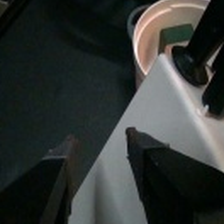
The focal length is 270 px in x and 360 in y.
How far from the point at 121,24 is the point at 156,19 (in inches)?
2.92

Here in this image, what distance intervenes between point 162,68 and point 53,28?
25.8cm

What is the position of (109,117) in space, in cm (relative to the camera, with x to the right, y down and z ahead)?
(-0.3, 0.5, 29.5)

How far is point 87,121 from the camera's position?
294 mm

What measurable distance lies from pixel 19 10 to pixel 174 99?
0.315 meters

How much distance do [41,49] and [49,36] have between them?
0.82 inches

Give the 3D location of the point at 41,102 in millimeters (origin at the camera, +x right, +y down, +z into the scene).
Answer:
(-83, -8, 308)

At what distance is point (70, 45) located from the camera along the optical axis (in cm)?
34.9

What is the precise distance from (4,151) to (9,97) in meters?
0.056

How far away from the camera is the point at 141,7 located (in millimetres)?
369

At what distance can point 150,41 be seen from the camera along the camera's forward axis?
30.1 cm

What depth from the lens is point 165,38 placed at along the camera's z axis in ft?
0.958

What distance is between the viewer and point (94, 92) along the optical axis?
0.311 metres

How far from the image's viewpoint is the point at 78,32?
35.8cm

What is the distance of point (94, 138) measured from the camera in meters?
0.284

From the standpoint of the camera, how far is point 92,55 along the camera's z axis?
1.109 ft

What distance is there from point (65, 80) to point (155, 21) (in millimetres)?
118

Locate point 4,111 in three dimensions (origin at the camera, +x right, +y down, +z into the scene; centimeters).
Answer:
(-12.6, -0.1, 30.6)
